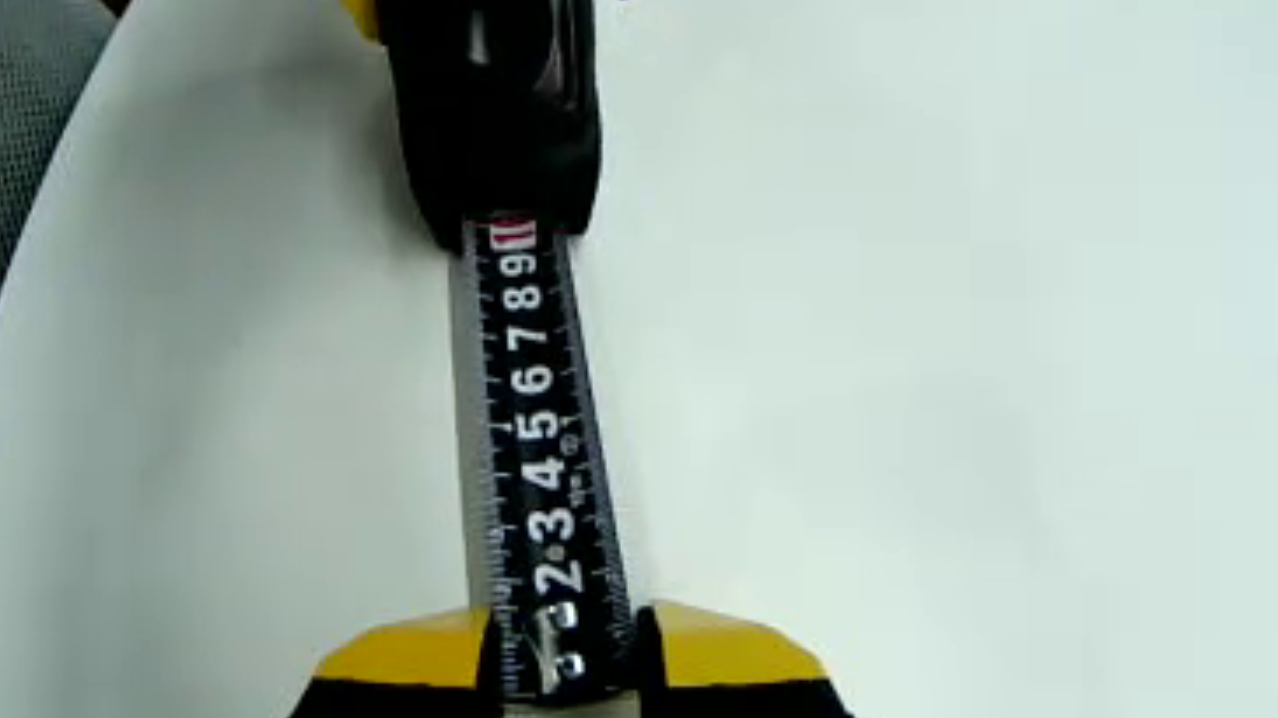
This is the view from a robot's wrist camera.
How much jaw opening does the tape measure require? Round it. Answer in a sentence. Measured across, the tape measure comes to 2 centimeters.
